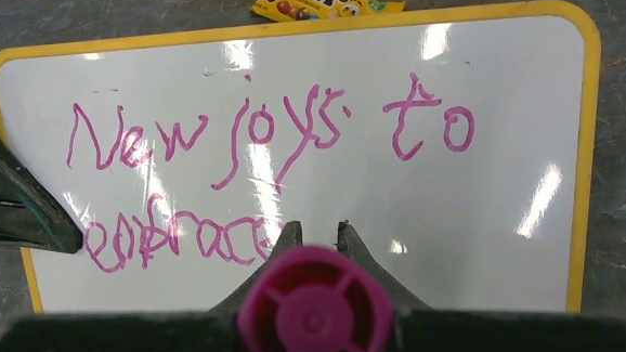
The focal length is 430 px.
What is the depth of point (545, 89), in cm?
17.1
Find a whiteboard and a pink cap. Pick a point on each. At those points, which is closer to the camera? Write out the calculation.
Whiteboard: pixel (434, 129), depth ≈ 18.2 cm
Pink cap: pixel (314, 321), depth ≈ 5.5 cm
Depths: 5.5 < 18.2
Answer: pink cap
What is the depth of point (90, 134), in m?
0.224
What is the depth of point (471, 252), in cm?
18.5
